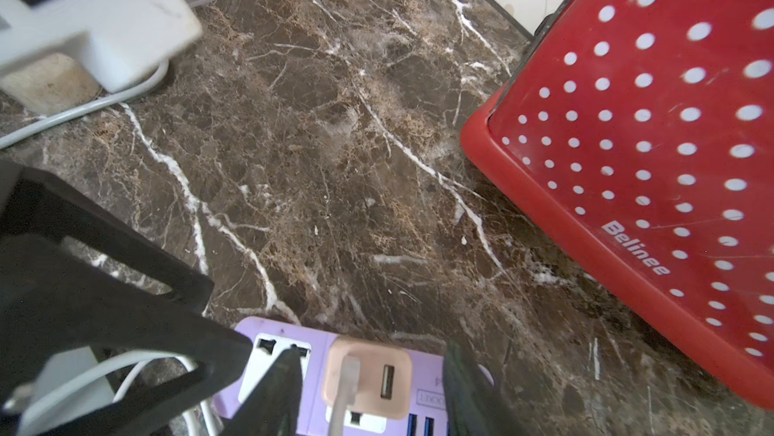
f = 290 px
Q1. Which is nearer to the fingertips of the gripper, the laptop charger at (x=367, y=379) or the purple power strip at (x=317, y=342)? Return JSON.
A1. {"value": "laptop charger"}

